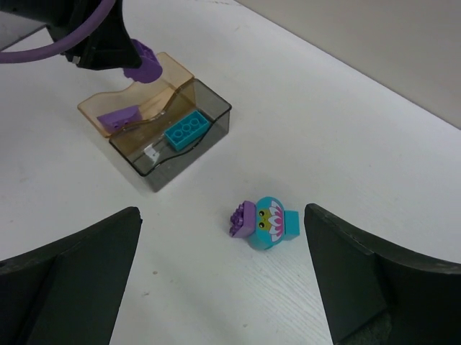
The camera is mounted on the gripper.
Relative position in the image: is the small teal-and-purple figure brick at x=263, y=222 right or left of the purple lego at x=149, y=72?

Right.

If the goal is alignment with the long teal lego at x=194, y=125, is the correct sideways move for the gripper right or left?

Left.

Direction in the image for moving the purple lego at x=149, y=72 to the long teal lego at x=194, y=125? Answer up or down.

Down.

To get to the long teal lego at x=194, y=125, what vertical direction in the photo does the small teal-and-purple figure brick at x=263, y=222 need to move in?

Up.

